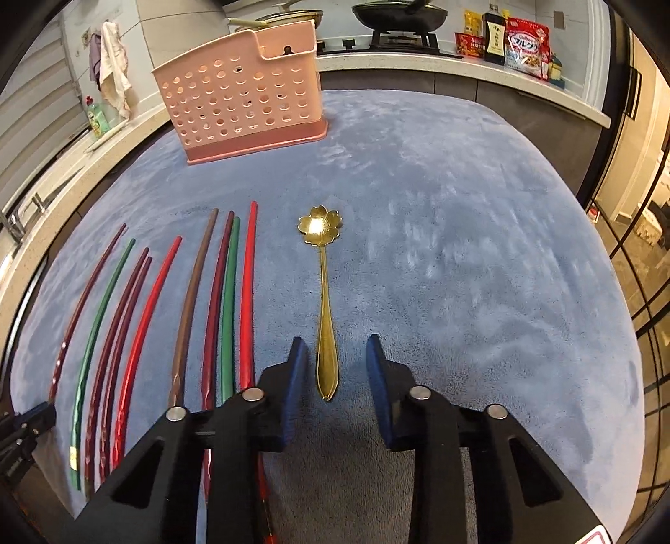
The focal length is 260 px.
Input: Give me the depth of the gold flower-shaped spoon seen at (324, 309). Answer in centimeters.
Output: about 13.8cm
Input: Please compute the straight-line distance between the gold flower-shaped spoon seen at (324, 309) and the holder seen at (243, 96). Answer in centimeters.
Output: about 23.6cm
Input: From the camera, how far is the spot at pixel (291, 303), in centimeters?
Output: about 14.2cm
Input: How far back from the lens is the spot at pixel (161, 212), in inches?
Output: about 8.5in
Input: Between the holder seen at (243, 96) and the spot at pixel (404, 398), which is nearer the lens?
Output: the spot at pixel (404, 398)
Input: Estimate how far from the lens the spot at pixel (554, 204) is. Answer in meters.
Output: about 0.171m
